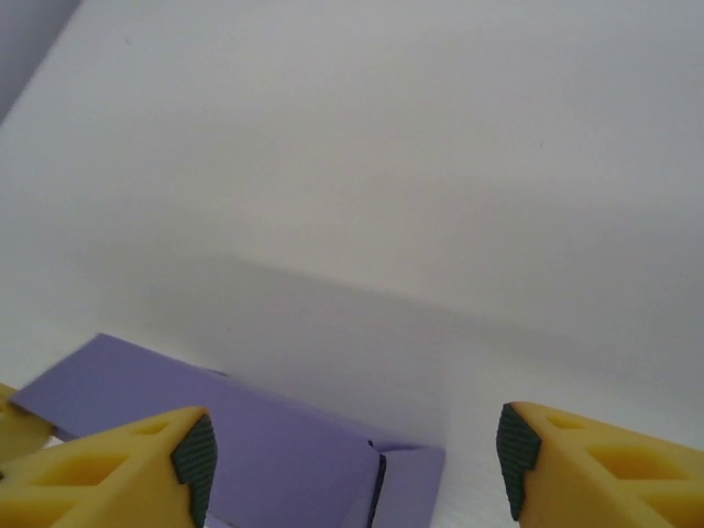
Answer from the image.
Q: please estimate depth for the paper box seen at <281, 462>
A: Approximately 0.139 metres.
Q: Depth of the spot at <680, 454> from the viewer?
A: Approximately 0.067 metres.
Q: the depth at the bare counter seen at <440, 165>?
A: Approximately 0.286 metres.
